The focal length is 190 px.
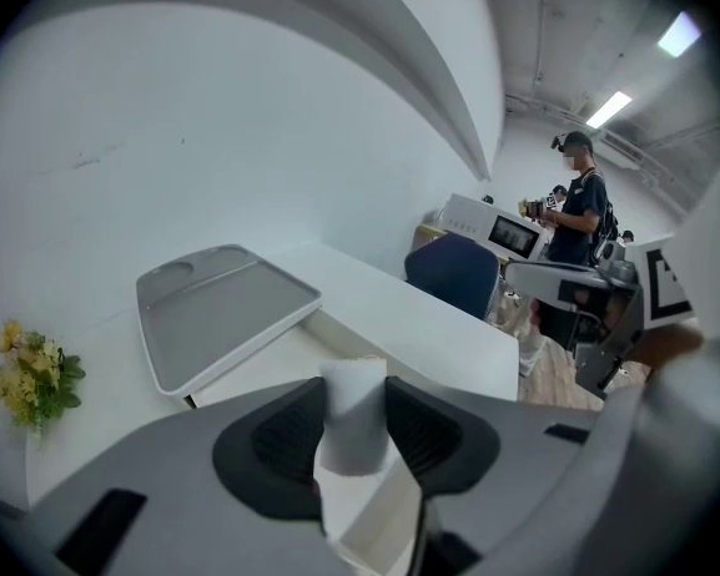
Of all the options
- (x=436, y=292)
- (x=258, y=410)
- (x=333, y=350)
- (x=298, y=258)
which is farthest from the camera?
(x=436, y=292)

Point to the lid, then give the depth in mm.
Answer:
[222, 311], 177 mm

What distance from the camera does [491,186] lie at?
317.7cm

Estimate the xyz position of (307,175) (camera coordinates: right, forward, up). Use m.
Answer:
(-0.135, 0.443, 0.300)

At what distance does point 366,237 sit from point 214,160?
0.631 meters

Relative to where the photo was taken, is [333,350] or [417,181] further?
[417,181]

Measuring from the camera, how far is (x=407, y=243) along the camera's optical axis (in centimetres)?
124.0

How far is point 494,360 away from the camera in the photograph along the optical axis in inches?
11.00

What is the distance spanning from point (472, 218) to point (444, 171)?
1.607 feet

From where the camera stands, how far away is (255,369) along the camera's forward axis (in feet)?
0.634

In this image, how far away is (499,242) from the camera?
3.233 feet

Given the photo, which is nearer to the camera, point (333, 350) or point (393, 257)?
point (333, 350)

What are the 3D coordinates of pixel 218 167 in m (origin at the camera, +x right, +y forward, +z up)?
(-0.269, 0.272, 0.237)

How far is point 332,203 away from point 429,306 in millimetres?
424

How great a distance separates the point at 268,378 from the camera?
18.9 centimetres

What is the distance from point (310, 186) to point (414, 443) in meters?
0.555

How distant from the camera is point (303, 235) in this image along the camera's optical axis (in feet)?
1.755

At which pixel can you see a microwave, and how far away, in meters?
(509,233), 0.932 meters

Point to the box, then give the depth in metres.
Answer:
(307, 343), 0.243 metres

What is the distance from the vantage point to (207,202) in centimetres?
28.8

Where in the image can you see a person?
(582,221)
